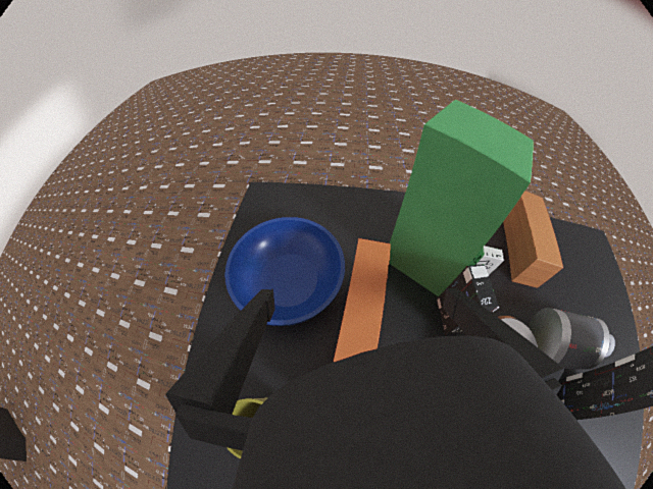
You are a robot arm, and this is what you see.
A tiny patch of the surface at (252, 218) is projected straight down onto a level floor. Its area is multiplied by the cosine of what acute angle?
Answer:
0 degrees
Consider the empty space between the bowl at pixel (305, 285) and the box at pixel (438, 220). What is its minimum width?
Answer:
47 mm
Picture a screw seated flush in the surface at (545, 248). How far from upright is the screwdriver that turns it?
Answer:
0 degrees
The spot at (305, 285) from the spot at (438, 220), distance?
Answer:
140 mm
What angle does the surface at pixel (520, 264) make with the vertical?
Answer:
0 degrees
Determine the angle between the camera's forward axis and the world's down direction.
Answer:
34 degrees
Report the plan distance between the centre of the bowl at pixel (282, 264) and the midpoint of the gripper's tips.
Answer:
84 mm
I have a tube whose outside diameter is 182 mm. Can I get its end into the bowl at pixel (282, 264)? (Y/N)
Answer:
N
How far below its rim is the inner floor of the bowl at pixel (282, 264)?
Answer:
30 mm
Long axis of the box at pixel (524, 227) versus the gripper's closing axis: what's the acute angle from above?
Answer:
74 degrees
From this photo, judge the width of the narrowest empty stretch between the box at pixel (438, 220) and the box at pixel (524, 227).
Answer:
73 mm
